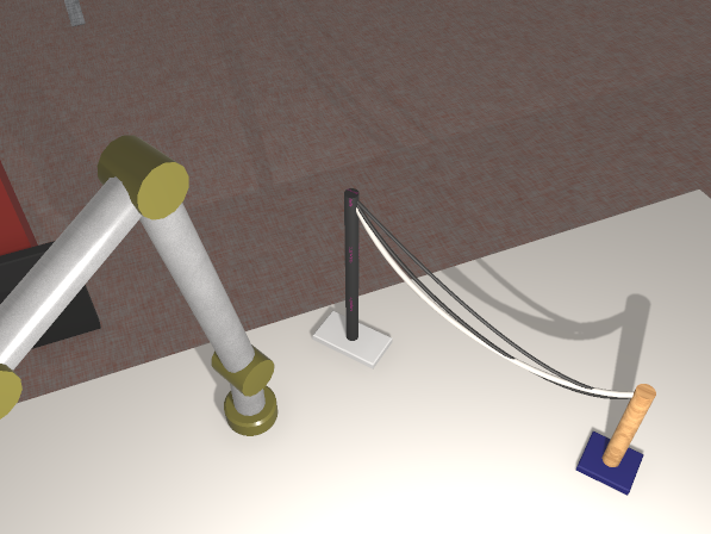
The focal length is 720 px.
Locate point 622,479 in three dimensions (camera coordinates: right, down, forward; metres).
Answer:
(0.384, 0.308, 1.078)

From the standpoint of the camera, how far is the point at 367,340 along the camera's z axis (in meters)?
1.250

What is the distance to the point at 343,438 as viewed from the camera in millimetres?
1135

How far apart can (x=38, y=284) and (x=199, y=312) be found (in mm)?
261

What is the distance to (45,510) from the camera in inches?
41.08

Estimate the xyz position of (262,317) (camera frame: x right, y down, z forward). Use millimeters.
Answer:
(-290, 158, 2228)

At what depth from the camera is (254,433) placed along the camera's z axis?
3.694 feet

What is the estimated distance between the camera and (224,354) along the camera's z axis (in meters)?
0.988

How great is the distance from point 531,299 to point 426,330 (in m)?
0.206

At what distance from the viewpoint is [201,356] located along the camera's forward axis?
1.242 m

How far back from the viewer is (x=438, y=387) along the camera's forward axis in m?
1.202

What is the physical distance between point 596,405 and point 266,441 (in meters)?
0.527

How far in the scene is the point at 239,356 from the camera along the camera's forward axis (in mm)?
1002

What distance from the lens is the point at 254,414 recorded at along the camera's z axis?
1.121 m

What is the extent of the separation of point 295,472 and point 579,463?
1.381 feet

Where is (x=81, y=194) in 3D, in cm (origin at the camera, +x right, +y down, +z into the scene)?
(-103.0, -27.1, 263.8)

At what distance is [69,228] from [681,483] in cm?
92.5
